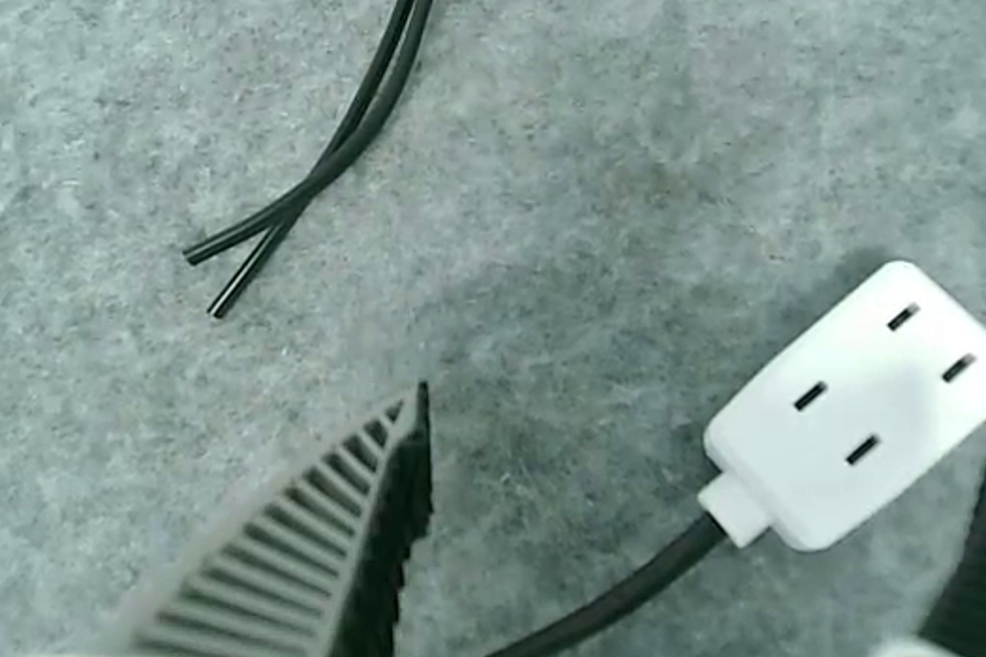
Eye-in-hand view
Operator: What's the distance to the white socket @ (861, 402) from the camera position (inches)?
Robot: 5.8 in or so.
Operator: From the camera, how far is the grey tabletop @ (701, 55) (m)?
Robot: 0.197 m, roughly.
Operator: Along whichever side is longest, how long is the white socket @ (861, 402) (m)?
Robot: I'd say 0.049 m.
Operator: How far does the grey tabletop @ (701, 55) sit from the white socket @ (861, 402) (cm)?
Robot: ~9.0 cm
